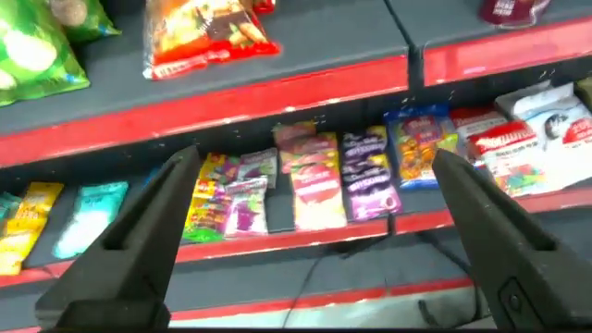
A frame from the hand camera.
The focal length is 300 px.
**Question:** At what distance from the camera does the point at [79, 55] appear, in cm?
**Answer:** 50.3 cm

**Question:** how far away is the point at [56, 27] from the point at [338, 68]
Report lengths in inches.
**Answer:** 16.2 in

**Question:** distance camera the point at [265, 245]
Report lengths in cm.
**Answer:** 70.0 cm

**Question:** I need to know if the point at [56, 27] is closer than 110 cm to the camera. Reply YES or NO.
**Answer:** YES

